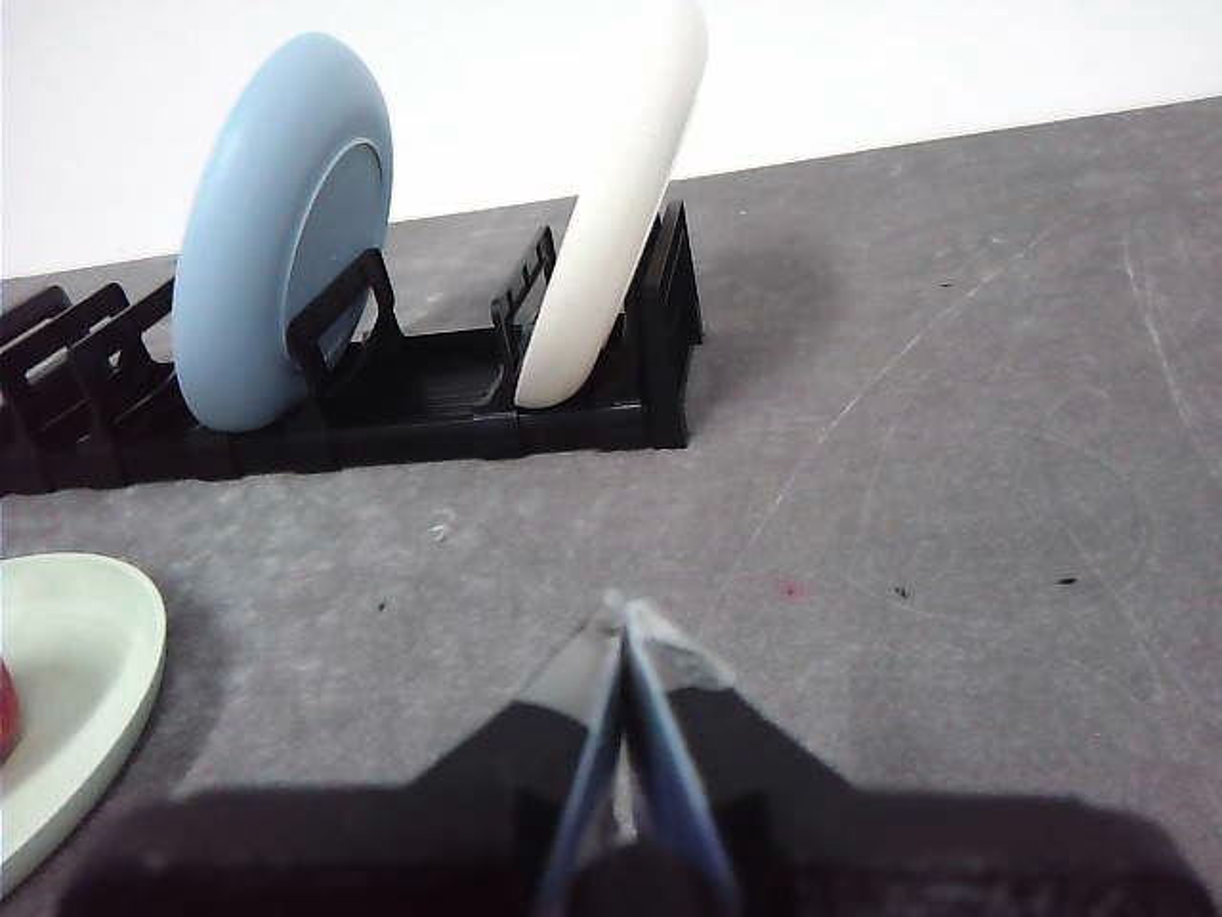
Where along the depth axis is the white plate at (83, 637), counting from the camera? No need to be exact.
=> Around 36 cm
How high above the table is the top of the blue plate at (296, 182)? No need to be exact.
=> Around 18 cm
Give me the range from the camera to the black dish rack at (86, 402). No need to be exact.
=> Around 44 cm
